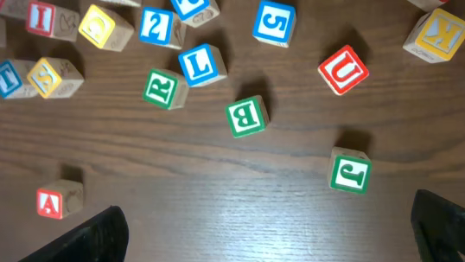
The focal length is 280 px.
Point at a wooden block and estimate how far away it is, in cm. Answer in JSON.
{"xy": [60, 197], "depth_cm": 28.9}
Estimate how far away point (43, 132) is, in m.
0.317
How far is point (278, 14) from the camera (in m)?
0.229
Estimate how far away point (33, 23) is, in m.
0.268
